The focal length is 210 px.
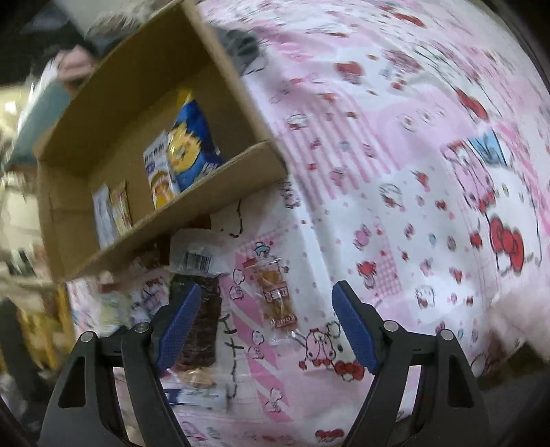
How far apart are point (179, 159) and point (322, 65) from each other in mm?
177

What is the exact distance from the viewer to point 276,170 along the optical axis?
143mm

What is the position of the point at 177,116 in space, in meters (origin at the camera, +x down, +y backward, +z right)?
(-0.096, -0.152, -0.076)

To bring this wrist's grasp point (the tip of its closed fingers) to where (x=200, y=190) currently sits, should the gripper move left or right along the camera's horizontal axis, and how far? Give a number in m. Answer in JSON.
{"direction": "left", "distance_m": 0.036}

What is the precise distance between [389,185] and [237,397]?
0.23 meters

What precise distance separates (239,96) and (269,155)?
0.114ft

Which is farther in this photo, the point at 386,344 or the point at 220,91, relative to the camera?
the point at 220,91

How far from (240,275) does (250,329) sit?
4.7 centimetres

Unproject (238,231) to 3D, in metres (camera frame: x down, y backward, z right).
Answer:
(0.002, -0.187, -0.025)

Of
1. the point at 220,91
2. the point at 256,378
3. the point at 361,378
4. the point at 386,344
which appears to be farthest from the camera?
the point at 220,91

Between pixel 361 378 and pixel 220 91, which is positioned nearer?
pixel 361 378

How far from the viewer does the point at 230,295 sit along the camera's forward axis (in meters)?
0.18

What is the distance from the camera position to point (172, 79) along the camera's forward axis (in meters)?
0.19

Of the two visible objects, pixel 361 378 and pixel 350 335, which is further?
pixel 361 378

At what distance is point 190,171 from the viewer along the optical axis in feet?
0.52

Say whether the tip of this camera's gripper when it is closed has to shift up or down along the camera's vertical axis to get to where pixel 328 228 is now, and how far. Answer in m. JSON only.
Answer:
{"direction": "up", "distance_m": 0.037}

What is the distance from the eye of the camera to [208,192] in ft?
0.39

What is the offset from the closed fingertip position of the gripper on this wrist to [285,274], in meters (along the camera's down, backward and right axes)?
(-0.001, -0.035, 0.013)

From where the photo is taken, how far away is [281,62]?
19.0cm

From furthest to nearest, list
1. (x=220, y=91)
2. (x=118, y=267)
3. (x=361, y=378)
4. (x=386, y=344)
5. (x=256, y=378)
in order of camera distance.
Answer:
(x=118, y=267) > (x=220, y=91) > (x=256, y=378) > (x=361, y=378) > (x=386, y=344)

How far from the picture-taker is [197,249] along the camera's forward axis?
18.9 centimetres

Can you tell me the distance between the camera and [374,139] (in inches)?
5.72

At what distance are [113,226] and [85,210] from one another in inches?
3.06

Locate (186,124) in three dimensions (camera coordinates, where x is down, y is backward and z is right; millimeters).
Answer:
(-87, -152, -66)

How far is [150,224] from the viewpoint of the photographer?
0.383 ft

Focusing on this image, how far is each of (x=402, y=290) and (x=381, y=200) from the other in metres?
0.07

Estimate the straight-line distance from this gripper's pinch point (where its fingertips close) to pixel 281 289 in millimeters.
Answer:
36
